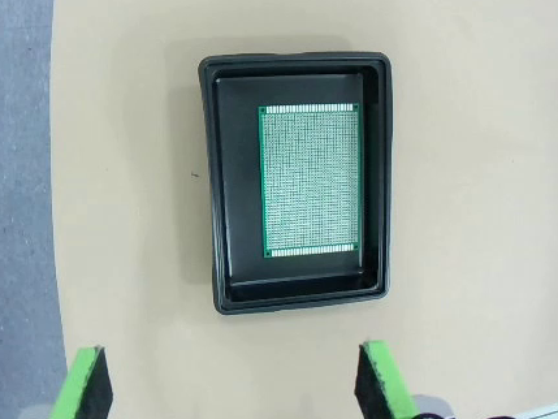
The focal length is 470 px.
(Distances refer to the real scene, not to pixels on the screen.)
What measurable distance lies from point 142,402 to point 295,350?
0.484 feet

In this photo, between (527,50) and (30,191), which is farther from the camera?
(30,191)

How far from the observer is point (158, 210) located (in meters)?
0.351

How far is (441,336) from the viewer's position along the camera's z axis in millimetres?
426

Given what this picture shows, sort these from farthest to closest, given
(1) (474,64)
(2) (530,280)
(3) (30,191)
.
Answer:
(3) (30,191) → (2) (530,280) → (1) (474,64)

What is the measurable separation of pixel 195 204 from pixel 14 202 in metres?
1.012

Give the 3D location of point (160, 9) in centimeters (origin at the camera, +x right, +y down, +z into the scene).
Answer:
(-8.5, -14.8, 31.7)

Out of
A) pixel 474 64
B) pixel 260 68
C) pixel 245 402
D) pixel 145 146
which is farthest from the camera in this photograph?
pixel 245 402

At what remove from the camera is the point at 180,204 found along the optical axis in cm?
35.4

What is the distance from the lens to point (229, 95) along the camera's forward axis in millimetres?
338

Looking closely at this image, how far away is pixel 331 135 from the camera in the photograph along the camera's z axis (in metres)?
0.358

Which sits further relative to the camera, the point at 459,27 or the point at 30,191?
the point at 30,191

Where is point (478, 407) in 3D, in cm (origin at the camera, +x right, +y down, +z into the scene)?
(22.7, 21.9, 46.2)

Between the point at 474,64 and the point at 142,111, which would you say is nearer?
the point at 142,111

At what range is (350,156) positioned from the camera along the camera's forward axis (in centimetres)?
36.5

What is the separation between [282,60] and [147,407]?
31.9cm

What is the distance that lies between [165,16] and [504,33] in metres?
0.290

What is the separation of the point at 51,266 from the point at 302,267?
41.11 inches

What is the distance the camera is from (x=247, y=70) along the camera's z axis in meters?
0.314

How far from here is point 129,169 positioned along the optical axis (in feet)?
1.117

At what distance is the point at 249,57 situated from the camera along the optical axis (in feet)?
0.999

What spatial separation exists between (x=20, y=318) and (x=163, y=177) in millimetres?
1147

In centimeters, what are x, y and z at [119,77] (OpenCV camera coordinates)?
(-11.7, -9.8, 32.3)
